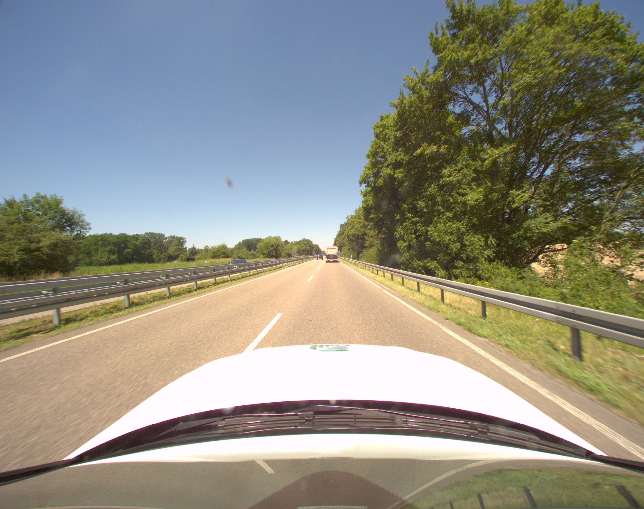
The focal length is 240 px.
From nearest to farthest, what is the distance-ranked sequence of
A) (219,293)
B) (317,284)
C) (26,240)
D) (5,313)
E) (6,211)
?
(5,313) → (219,293) → (317,284) → (26,240) → (6,211)

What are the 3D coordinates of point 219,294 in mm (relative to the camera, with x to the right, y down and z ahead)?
(-4308, 1658, 9678)

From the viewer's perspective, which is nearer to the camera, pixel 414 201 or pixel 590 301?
pixel 590 301

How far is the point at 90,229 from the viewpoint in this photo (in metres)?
25.4

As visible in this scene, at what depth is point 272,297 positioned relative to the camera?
885cm

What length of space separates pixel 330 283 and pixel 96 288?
914 centimetres

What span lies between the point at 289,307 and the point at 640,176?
1426cm

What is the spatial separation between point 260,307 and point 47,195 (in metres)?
31.0

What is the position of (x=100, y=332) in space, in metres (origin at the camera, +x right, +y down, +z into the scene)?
(-4.74, 1.64, 5.04)

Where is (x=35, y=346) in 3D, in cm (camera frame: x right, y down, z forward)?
(-526, 166, 435)

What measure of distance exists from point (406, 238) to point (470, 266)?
7.68m

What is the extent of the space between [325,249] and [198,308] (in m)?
40.1

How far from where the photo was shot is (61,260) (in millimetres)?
24005

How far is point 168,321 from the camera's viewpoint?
19.0ft

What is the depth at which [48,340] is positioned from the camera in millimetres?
4612

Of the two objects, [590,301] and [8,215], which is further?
[8,215]

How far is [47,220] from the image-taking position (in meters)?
21.4

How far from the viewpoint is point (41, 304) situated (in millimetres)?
5380

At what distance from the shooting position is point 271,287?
11.8 metres

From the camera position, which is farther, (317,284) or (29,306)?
(317,284)

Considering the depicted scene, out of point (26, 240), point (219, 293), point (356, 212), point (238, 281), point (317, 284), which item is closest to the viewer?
point (219, 293)

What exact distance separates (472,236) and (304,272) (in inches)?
537

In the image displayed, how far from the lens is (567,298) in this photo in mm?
6118
